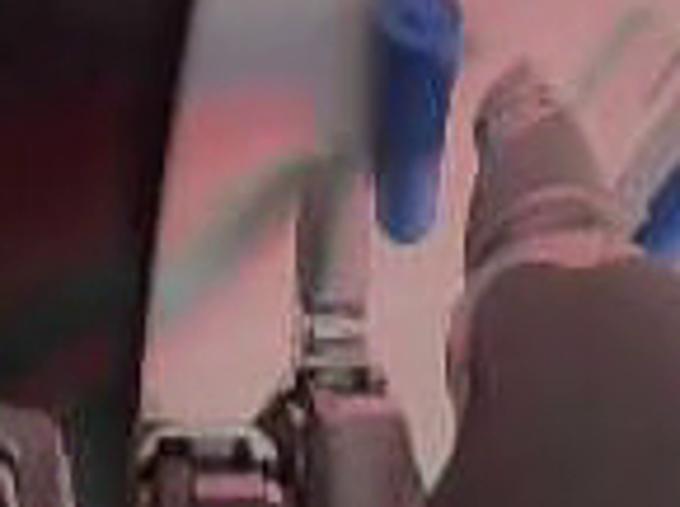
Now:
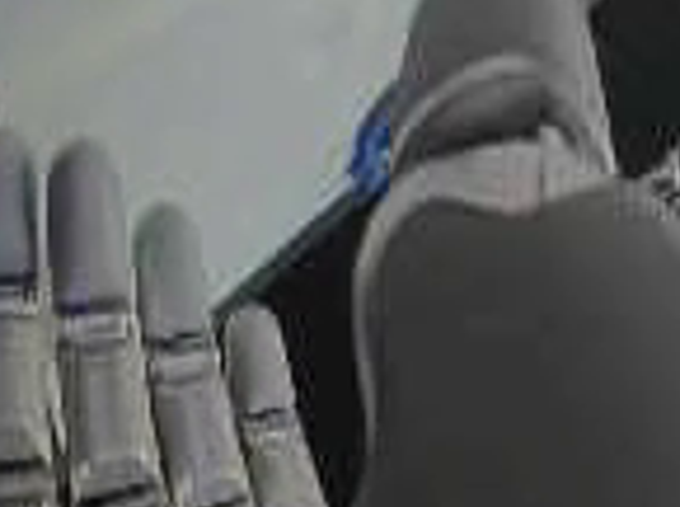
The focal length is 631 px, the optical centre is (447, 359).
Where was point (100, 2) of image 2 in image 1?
[269, 330]
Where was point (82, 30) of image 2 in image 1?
[246, 348]
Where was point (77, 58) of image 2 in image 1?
[237, 368]
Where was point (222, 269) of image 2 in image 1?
out of view
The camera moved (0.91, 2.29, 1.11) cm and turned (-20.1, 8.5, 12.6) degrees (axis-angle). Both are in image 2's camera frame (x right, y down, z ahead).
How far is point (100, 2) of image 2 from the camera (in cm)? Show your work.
Match in image 1: (269, 330)
Lens distortion: too large to triangulate
Depth: about 12.8 cm
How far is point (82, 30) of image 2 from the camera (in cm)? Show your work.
Match in image 1: (246, 348)
Lens distortion: too large to triangulate
Depth: about 13.0 cm
